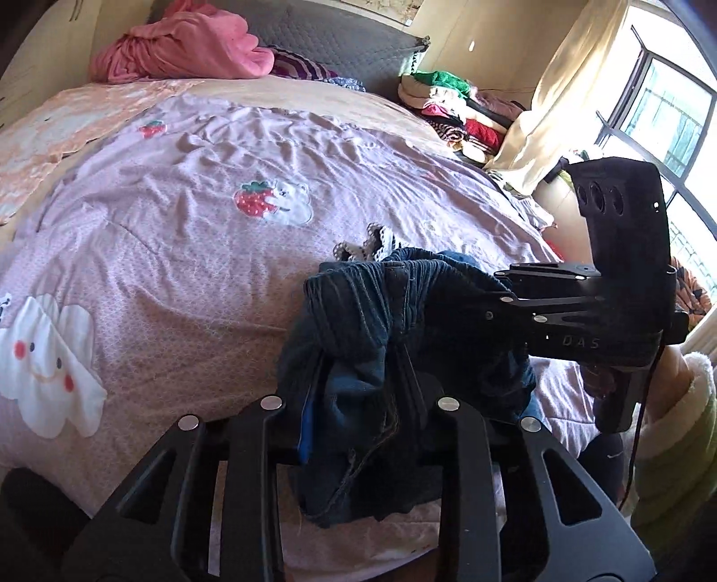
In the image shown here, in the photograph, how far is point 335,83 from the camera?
1419 mm

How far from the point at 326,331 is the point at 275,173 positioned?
278 millimetres

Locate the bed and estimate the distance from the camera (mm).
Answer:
(179, 269), 188 mm

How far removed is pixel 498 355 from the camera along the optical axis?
0.134 m

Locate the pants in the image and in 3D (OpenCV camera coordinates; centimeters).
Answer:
(359, 322), at (0.1, 1.5, 11.1)

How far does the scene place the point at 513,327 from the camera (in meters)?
0.123

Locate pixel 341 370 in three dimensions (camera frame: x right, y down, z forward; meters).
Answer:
(-0.006, 0.033, 0.106)

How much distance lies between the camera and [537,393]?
0.227 metres

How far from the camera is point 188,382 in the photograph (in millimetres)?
137

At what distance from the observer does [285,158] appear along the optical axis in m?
0.361

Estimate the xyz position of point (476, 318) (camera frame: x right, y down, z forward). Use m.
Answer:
(0.064, 0.018, 0.138)

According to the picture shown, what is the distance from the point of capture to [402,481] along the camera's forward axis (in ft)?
0.324

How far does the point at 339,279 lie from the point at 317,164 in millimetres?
319

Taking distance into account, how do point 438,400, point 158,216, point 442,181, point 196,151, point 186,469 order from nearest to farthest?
point 186,469
point 438,400
point 158,216
point 196,151
point 442,181

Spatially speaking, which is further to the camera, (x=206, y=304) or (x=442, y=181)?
(x=442, y=181)

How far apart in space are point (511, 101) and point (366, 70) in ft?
3.901

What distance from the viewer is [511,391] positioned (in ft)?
0.433

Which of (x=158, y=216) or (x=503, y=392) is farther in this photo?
(x=158, y=216)

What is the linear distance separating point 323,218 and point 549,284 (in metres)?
0.226
